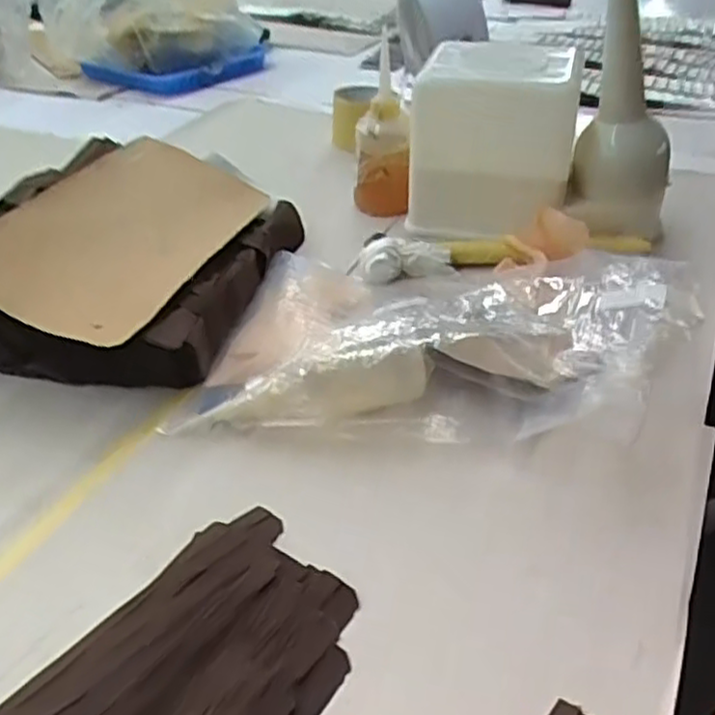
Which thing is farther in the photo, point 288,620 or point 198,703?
point 288,620

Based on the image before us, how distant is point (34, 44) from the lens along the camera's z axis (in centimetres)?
128.6

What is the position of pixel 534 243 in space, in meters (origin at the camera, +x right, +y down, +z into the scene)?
(0.161, -0.104, 0.682)

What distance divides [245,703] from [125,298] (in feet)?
1.033

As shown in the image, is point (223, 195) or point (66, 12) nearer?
point (223, 195)

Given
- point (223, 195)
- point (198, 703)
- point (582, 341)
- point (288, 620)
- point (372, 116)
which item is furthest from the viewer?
point (372, 116)

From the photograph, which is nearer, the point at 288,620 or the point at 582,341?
the point at 288,620

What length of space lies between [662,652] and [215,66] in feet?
4.091

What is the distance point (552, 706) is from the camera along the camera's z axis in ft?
1.154

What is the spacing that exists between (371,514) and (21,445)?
0.254m

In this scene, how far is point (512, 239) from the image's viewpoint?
70.6 centimetres

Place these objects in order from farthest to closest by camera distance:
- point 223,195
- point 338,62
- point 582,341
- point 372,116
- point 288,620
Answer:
point 338,62 → point 372,116 → point 223,195 → point 582,341 → point 288,620

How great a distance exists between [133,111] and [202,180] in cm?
57.8

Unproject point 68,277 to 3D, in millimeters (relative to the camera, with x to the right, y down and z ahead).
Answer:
(-212, -59, 551)

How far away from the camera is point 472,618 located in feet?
1.293

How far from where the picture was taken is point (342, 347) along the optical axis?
511mm

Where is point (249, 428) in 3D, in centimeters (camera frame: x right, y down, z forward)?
(-7.5, 5.0, 51.8)

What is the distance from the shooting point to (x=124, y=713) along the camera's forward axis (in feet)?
1.106

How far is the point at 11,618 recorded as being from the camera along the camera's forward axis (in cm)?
40.4

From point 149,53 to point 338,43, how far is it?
44.7cm

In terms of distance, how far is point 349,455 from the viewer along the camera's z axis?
0.492 m

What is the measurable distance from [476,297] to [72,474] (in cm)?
30.5

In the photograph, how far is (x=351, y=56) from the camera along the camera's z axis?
1579 millimetres
